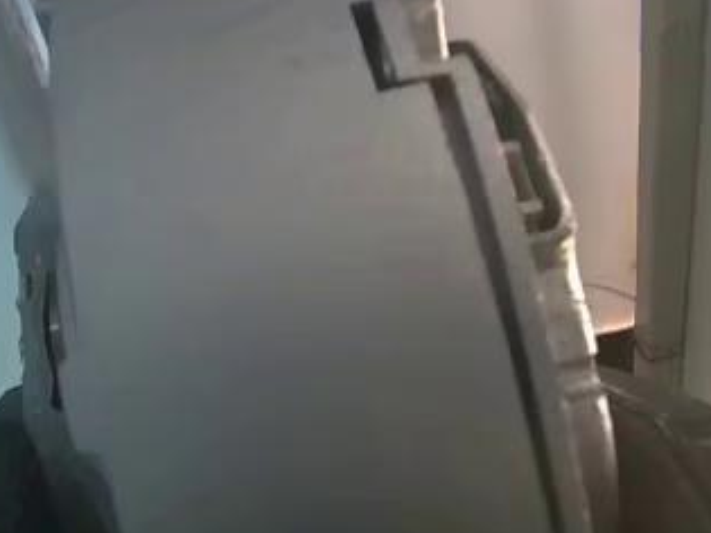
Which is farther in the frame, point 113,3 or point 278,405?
point 113,3

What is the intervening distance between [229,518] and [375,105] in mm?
34

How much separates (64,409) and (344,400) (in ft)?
0.078

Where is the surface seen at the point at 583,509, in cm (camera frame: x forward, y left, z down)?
(6.5, -1.6, 1.7)

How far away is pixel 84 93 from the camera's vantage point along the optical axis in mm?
76

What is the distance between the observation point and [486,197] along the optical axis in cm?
6.9

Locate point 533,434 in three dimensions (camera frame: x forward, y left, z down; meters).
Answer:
(0.065, -0.013, 0.012)

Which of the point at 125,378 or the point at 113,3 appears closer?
the point at 125,378

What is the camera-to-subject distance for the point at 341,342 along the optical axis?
0.065 metres

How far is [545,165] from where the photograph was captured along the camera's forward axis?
0.076 meters

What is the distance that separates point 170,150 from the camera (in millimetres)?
71

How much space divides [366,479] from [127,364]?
0.019m

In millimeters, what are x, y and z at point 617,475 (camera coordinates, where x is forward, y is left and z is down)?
(76, -21, 17)

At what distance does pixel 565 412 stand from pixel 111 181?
3.9 cm

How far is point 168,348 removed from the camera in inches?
2.54

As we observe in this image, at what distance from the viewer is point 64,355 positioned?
6.6cm

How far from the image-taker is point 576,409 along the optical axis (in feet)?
0.230

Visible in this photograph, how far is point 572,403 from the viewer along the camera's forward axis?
0.229ft

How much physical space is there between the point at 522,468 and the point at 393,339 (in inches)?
0.51
